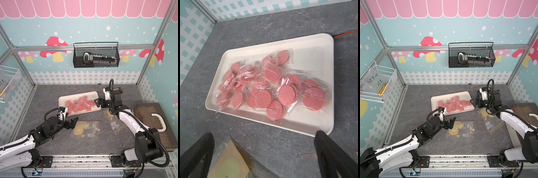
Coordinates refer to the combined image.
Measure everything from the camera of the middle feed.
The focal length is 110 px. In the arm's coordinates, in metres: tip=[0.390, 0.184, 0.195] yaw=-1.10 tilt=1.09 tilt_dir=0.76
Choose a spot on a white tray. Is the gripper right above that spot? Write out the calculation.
White tray: pixel (314, 56)
Where the gripper would land: (306, 147)
Gap right in the picture ~ 0.058 m
Gap up in the picture ~ 0.191 m
Picture right, in the arm's axes = (cos(yaw), sin(yaw)) = (cos(-1.10), sin(-1.10)) = (0.454, -0.891)
Picture up, in the arm's axes = (-sin(yaw), cos(yaw)) = (0.891, 0.454)
Move = gap right * picture right + gap up * picture up = 0.058 * (0.454, -0.891) + 0.191 * (0.891, 0.454) = (0.197, 0.035) m
Target = tip + move = (0.390, 0.184) + (0.197, 0.035) = (0.587, 0.219) m
Length of the move = sqrt(0.197**2 + 0.035**2) = 0.200 m
Lined up (within 0.02 m)? 0.200 >= 0.02, so no
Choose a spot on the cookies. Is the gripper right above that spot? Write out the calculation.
Cookies: pixel (263, 98)
Where the gripper would land: (306, 147)
Gap right in the picture ~ -0.081 m
Gap up in the picture ~ 0.103 m
Picture right, in the arm's axes = (cos(yaw), sin(yaw)) = (cos(-1.10), sin(-1.10)) = (0.454, -0.891)
Picture up, in the arm's axes = (-sin(yaw), cos(yaw)) = (0.891, 0.454)
Move = gap right * picture right + gap up * picture up = -0.081 * (0.454, -0.891) + 0.103 * (0.891, 0.454) = (0.055, 0.119) m
Target = tip + move = (0.390, 0.184) + (0.055, 0.119) = (0.445, 0.303) m
Length of the move = sqrt(0.055**2 + 0.119**2) = 0.131 m
Lined up (within 0.02 m)? 0.131 >= 0.02, so no
